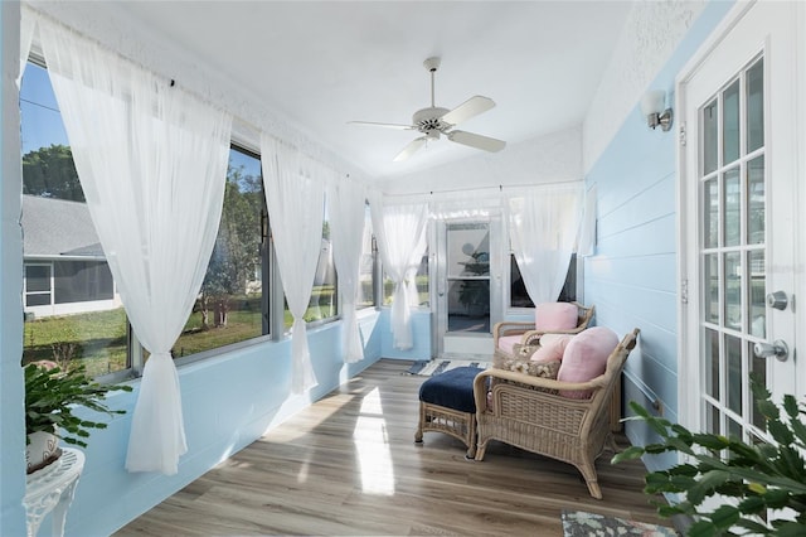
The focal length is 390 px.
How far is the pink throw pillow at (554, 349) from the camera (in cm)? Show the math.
Opposite edges: (530, 359), (573, 335)
Actual size ≈ 32.1 cm
Size in the image = √((573 − 530)² + (359 − 335)²) = 49 px
Distance = focal length × actual size ÷ size in the image = 390 × 32.1 ÷ 49 = 255.5 cm
